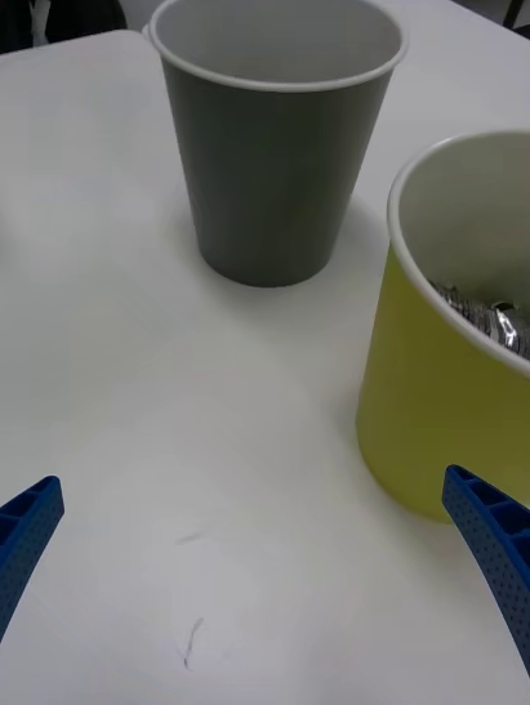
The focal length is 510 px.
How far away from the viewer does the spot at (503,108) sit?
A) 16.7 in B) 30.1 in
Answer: B)
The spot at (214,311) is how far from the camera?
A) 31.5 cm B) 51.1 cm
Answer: B)
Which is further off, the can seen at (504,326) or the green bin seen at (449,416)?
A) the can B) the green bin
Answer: A)
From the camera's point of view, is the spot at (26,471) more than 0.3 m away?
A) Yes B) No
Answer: A)
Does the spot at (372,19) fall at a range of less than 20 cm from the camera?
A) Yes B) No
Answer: B)
